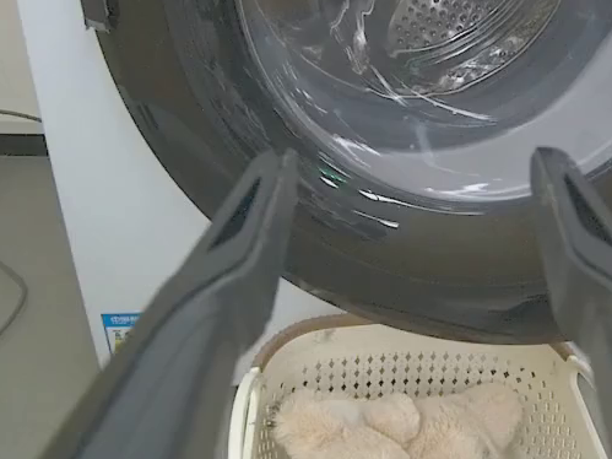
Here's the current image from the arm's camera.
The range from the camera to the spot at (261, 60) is 0.47 meters.
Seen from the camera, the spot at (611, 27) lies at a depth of 0.44 meters.
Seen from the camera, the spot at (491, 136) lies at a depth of 0.51 meters.
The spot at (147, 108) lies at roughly 0.45 meters from the camera.
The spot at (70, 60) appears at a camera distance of 0.47 meters.
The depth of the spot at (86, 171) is 0.53 meters.
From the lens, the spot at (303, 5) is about 0.47 meters away.
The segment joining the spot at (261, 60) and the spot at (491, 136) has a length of 0.21 meters.
